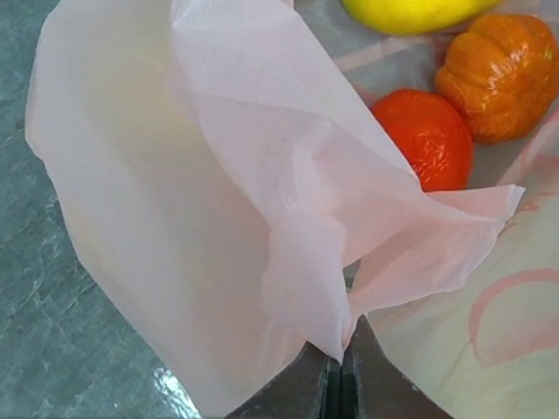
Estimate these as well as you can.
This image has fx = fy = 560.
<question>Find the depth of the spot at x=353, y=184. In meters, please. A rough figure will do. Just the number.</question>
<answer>0.10</answer>
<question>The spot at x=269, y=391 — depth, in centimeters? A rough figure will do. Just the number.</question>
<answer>9</answer>
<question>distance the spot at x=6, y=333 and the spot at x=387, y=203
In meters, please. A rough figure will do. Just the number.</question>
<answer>0.31</answer>
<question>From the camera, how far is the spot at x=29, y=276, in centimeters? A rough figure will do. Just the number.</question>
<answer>35</answer>
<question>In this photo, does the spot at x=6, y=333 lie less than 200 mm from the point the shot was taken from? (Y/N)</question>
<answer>N</answer>
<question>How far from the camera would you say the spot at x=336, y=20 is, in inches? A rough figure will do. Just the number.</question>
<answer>15</answer>
